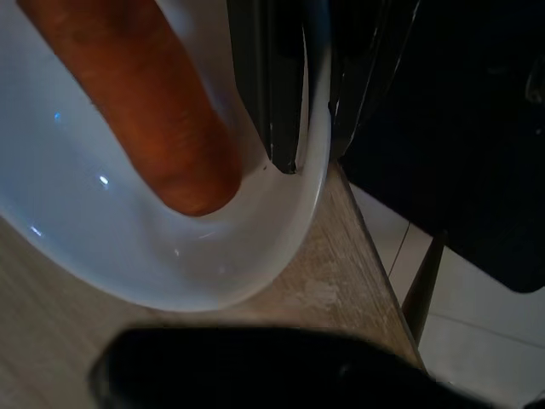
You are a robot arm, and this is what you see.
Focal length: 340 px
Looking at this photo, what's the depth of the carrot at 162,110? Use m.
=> about 0.12 metres
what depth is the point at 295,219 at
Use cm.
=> about 9 centimetres
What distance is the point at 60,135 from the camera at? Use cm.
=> about 15 centimetres
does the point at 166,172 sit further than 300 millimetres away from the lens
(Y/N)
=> N
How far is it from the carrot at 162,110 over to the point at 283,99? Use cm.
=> about 6 centimetres
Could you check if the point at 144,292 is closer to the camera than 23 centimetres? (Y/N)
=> Y
